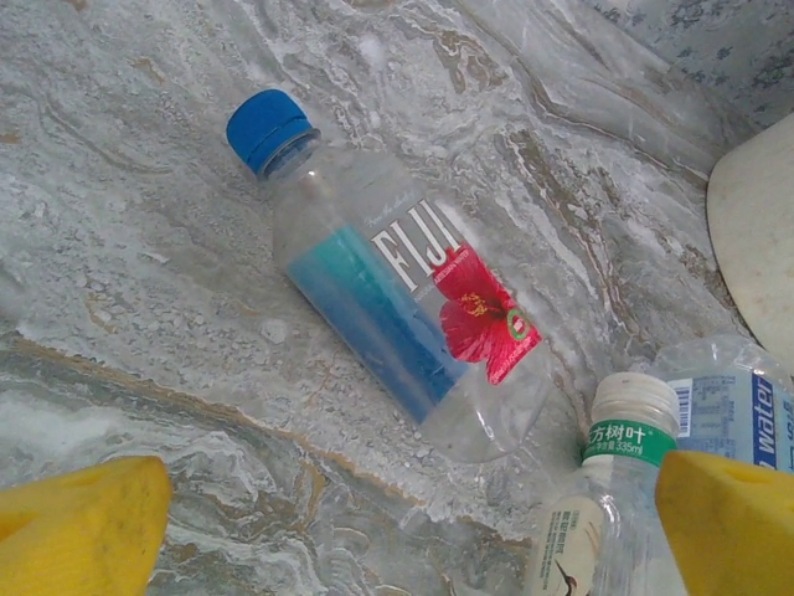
Prompt: If you reflected this image in a mirror held along its side edge, would the reflection show the blue-labelled bottle near [376, 255] to the left or right of the white cap near [624, 388]?
Response: right

Prompt: In image coordinates where y increases downward, which object has the smaller y value: the white cap near [624, 388] or the blue-labelled bottle near [376, 255]?
Response: the blue-labelled bottle

Prompt: If you convert top-origin pixel y to y-up coordinates using y' = height - y, which has the smaller y', the white cap near [624, 388] or the blue-labelled bottle near [376, 255]?
Response: the white cap

Prompt: Would cropping away the left half of this picture keep the white cap near [624, 388] in view?
Response: yes

